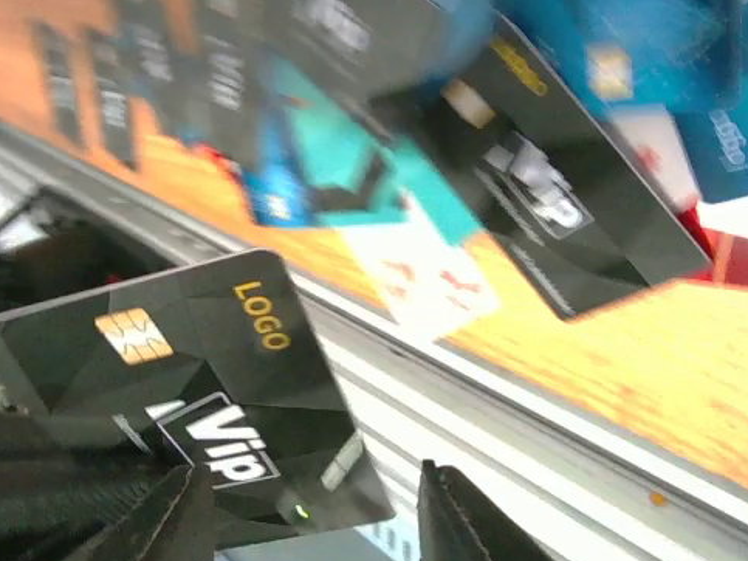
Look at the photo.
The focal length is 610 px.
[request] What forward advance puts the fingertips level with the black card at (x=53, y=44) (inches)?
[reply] approximately 14.5 in
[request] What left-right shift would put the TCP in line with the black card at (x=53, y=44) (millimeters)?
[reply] left: 180 mm
